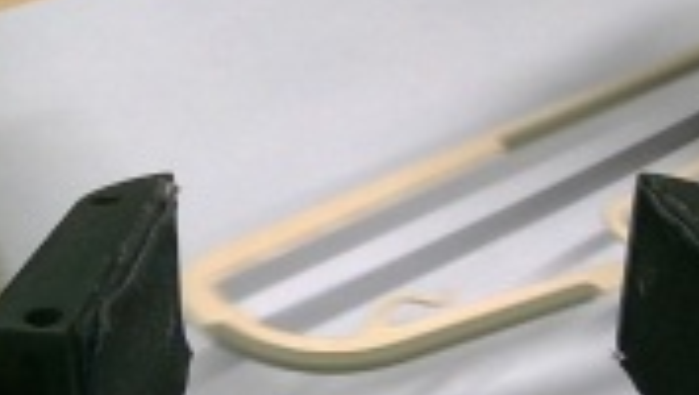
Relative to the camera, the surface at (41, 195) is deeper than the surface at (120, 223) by 0.254 metres.
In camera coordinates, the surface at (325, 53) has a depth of 0.427 metres.
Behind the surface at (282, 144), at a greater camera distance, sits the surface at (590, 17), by 0.078 metres.
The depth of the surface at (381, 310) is 0.307 metres.
